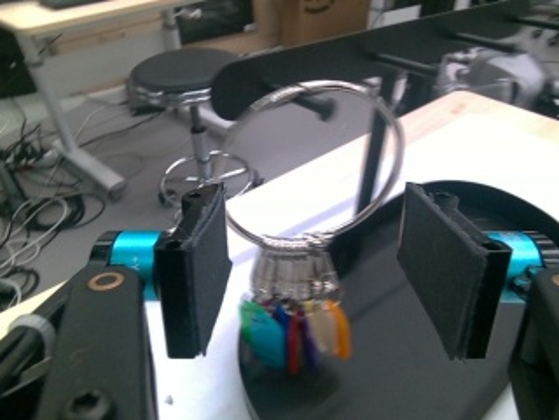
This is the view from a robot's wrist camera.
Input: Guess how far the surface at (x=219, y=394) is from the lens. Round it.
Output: about 25 cm
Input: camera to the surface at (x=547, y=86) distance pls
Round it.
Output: about 165 cm
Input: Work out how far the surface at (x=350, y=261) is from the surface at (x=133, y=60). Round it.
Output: about 159 cm
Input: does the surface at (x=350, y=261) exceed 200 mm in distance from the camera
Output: yes
